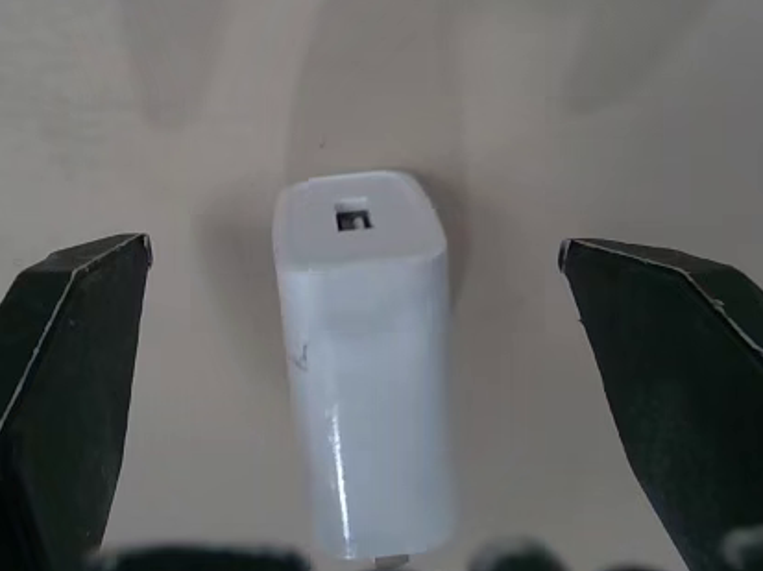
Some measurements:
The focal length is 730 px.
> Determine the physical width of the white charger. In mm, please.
22 millimetres
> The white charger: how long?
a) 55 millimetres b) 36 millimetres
a
